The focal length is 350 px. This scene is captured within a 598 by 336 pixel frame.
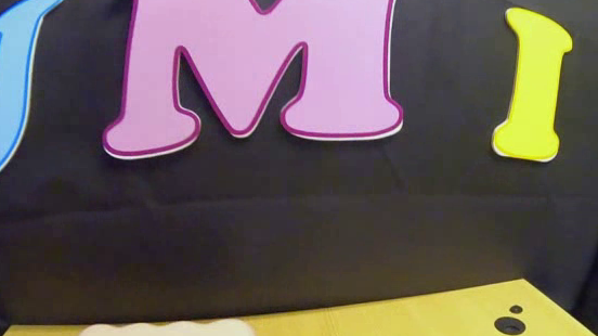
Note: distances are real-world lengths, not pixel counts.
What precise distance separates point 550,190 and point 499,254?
170 mm

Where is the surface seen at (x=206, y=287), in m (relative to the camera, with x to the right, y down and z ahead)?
(-0.151, 0.198, 0.505)

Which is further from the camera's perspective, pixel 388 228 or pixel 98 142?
pixel 388 228

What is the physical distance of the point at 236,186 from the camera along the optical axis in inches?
17.36

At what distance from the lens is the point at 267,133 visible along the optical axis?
424 millimetres

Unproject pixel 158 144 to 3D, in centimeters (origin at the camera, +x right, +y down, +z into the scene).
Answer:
(-16.9, -4.1, 40.1)

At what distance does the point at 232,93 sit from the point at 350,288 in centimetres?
38.8

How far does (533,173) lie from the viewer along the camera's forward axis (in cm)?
50.0

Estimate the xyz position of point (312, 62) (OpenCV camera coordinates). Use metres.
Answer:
(0.009, -0.144, 0.404)

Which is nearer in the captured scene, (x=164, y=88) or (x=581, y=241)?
(x=164, y=88)

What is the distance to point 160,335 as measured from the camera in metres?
0.30

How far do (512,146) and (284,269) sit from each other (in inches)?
16.30

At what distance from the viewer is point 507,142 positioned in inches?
18.66

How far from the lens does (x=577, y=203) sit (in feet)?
1.76

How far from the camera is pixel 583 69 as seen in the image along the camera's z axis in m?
0.46

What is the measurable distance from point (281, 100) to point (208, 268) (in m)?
0.28

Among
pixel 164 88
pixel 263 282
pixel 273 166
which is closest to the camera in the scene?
pixel 164 88

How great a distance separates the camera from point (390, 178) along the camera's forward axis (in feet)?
1.54

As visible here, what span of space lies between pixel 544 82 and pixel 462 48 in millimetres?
167

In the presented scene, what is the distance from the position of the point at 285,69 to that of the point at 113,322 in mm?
553

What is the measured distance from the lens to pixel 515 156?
483 mm

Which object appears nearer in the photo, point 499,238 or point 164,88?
point 164,88

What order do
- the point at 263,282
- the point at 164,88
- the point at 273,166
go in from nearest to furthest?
the point at 164,88
the point at 273,166
the point at 263,282
